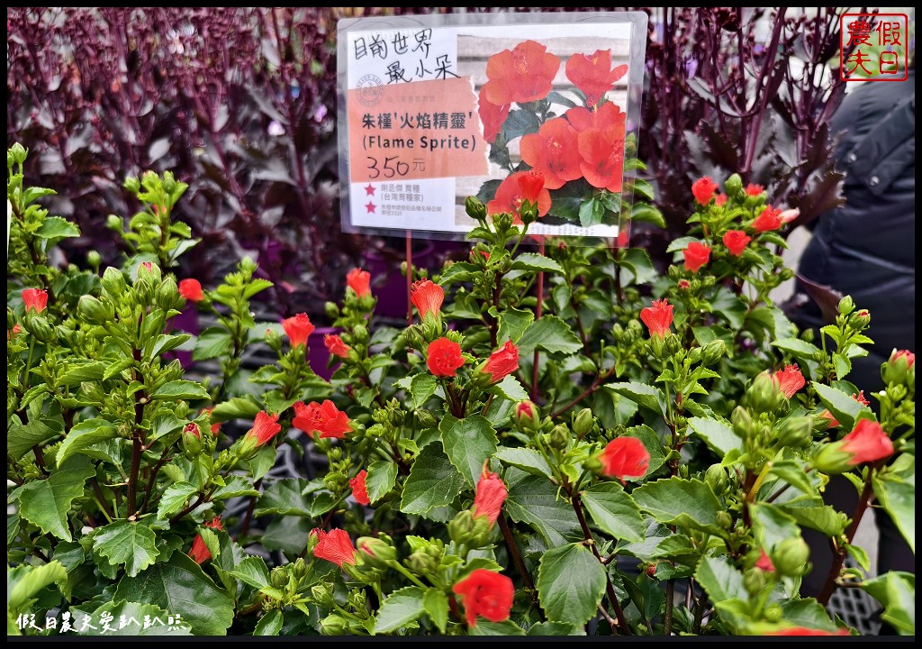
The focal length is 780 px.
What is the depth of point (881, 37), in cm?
68.6
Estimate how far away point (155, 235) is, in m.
0.669
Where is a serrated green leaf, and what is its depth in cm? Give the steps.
Location: (181, 594)
Opposite edges: (126, 575), (232, 614)
Size in the image = sqrt((232 - 126)^2 + (614 - 575)^2) = 113 px
Actual size ≈ 7.0 cm
Distance = focal length * actual size / size in the image = 780 * 7.0 / 113 = 48.3 cm
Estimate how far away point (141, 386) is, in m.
0.465
